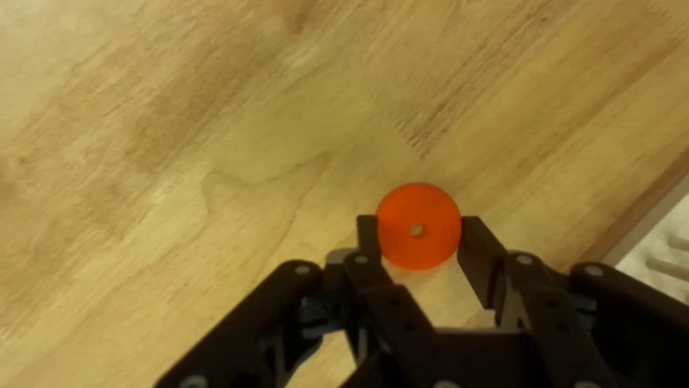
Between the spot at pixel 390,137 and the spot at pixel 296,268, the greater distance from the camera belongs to the spot at pixel 390,137.
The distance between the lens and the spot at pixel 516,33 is 19.2cm.
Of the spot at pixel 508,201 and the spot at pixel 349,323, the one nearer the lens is the spot at pixel 349,323.
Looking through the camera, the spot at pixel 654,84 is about 19.5cm away.
